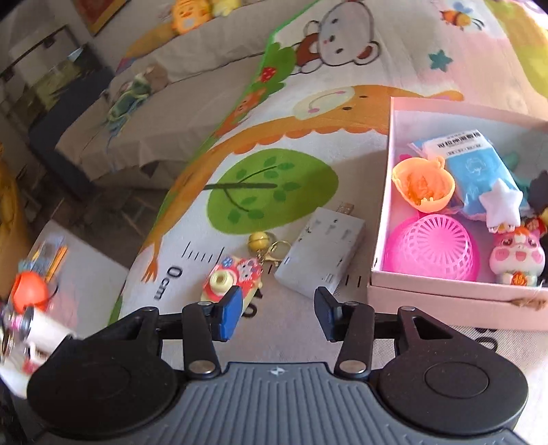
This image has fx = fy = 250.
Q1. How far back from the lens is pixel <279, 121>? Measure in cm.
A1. 38.2 centimetres

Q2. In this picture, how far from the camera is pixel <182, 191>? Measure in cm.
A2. 37.8 centimetres

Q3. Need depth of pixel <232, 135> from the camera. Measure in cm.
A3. 43.7 centimetres

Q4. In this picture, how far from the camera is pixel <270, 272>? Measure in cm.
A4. 22.8 centimetres

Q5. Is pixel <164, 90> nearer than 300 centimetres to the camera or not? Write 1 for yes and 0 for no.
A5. 1

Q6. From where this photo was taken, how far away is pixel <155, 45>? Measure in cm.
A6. 115.6 centimetres

